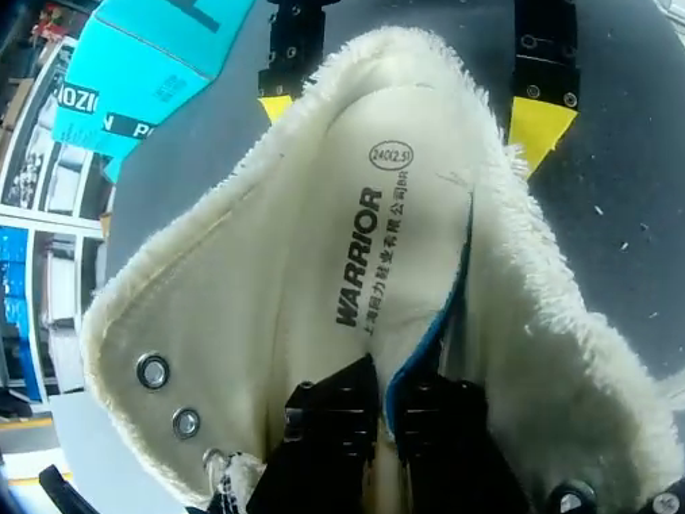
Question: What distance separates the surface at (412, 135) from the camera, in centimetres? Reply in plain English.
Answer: The surface at (412, 135) sits 9.2 centimetres from the camera.

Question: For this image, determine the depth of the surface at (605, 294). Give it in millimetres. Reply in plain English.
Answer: The depth of the surface at (605, 294) is 75 millimetres.

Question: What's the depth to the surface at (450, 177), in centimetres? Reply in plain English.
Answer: The distance between the lens and the surface at (450, 177) is 8.7 centimetres.

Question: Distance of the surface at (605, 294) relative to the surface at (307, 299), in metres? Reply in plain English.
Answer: The vector from the surface at (307, 299) to the surface at (605, 294) has a length of 0.116 metres.

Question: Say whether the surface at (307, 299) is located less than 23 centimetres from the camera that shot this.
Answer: yes

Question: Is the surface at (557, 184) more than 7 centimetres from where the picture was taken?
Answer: yes

